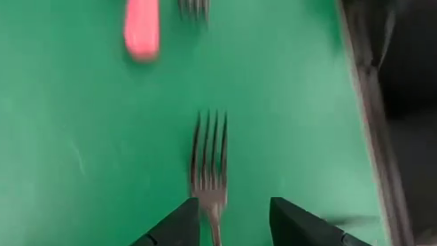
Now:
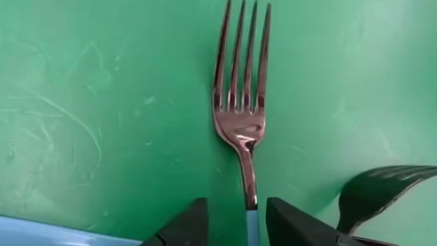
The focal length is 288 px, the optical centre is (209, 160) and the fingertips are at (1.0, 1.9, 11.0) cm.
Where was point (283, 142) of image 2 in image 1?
[240, 211]
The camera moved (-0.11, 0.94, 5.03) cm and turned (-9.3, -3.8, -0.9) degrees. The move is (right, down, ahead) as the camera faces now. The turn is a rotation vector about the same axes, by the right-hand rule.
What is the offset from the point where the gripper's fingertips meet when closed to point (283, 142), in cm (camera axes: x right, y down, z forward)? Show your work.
In image 1: (240, 211)
Lens distortion: small
With the camera's turn undone = (240, 211) rotated by (9.3, 3.8, 0.9) degrees = (258, 165)
Disparity in x = 258 − 283 = -25 px
Pixels from centre = 258 − 209 = 49 px
Depth = (focal length × move right − pixels from centre × move ahead) / disparity = (288 × (-0.11) − 49 × 5.03) / (-25) = (-31.68 − 246.47) / (-25) = -278.15 / (-25) = 11.1 cm
Right of the camera = (x − centre x) × depth / focal length = (283 − 209) × 11.1 / 288 = 2.9 cm
Down from the camera = (y − centre y) × depth / focal length = (142 − 160) × 11.1 / 288 = -0.7 cm
Offset = (right, down, depth) − fingertips = (2.9, -0.7, 11.1) − (1.0, 1.9, 11.0) = (1.9, -2.6, 0.1) cm
Between the fingers? no
